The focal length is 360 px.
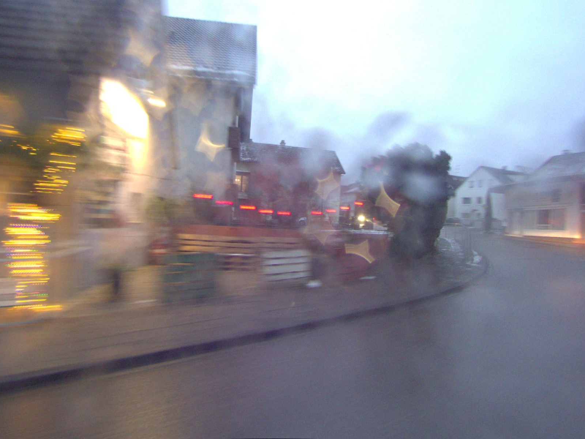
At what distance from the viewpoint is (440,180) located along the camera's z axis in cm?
1140

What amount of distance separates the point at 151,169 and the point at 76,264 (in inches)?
174

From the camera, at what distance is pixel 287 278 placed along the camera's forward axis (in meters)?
8.03

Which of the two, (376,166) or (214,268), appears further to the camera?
(376,166)

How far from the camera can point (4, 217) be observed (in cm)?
597

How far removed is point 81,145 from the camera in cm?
505

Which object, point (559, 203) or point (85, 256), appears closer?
point (85, 256)

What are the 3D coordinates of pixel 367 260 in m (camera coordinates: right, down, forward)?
(2.19, 1.16, 10.74)

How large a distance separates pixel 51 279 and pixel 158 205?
4495 mm

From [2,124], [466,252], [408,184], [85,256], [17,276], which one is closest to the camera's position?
[17,276]

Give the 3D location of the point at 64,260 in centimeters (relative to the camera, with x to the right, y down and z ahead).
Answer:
(-389, 67, 595)

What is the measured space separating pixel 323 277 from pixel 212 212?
8.00m

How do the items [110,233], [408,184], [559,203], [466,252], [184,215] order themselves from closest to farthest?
1. [110,233]
2. [184,215]
3. [408,184]
4. [466,252]
5. [559,203]

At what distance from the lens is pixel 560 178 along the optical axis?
29.5m

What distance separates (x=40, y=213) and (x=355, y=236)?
730cm

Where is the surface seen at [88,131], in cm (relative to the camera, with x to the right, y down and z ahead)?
(-355, -146, 612)

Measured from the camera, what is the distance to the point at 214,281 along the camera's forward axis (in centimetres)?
689

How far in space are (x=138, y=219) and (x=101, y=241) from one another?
229 cm

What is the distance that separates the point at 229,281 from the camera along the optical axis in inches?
320

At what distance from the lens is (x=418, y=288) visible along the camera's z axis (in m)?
8.49

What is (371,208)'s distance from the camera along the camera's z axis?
12786 millimetres

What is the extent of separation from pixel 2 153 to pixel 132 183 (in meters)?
4.02

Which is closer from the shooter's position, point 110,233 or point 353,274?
point 110,233
